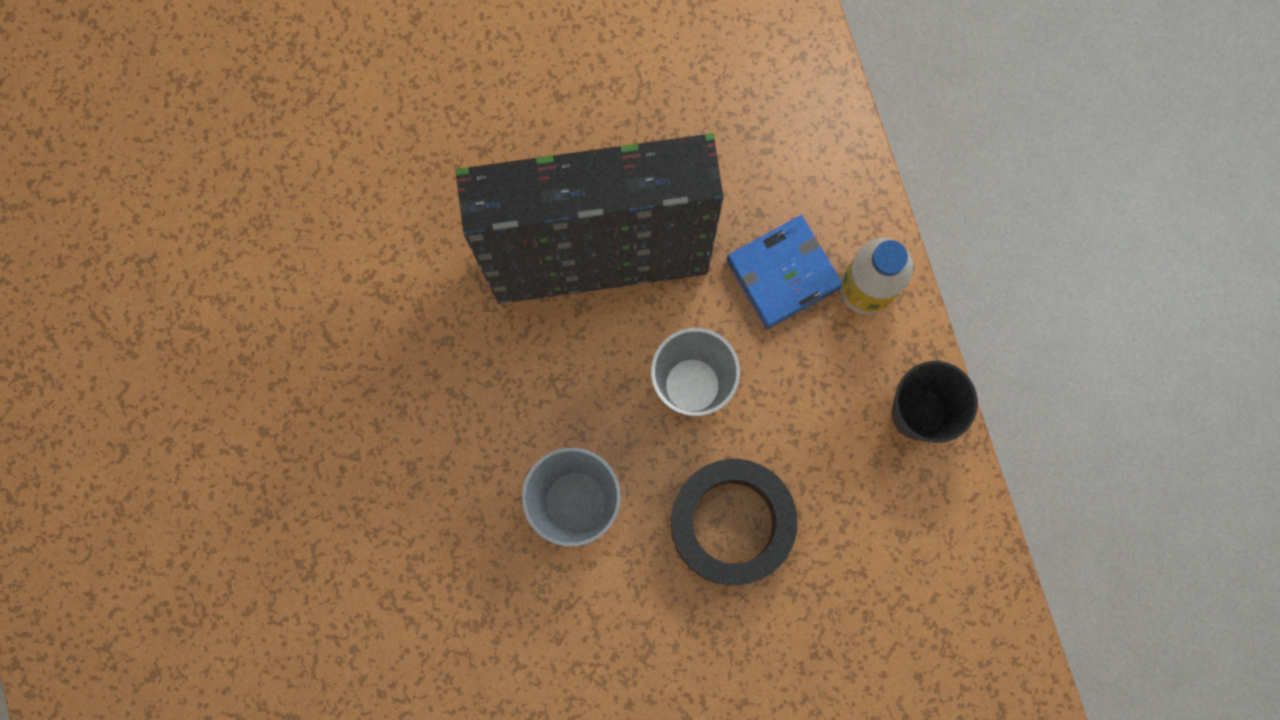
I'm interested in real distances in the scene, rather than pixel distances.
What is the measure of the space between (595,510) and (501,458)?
0.335 feet

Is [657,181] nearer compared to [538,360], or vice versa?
[657,181]

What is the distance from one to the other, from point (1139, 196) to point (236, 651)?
1454 mm

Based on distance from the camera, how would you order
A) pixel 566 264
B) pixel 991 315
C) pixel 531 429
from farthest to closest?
pixel 991 315 → pixel 531 429 → pixel 566 264

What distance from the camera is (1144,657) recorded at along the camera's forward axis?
6.841ft

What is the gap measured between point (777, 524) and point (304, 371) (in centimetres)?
47.2

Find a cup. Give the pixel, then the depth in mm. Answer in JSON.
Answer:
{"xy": [571, 496], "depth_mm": 1409}

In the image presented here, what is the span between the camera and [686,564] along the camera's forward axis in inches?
54.93

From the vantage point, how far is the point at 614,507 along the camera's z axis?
1.332 metres

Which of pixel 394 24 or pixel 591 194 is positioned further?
pixel 394 24

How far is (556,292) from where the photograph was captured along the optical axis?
4.675 ft

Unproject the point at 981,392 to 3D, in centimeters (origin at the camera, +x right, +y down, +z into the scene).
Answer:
(48.9, 4.7, 214.2)

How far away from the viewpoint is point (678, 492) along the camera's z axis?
141.3 centimetres

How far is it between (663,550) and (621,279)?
0.258 metres

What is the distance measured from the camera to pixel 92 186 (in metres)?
1.459

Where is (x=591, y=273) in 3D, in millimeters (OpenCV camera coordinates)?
(-44, -79, 1364)

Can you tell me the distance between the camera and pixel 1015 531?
1.407m

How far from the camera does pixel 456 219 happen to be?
1.454 metres
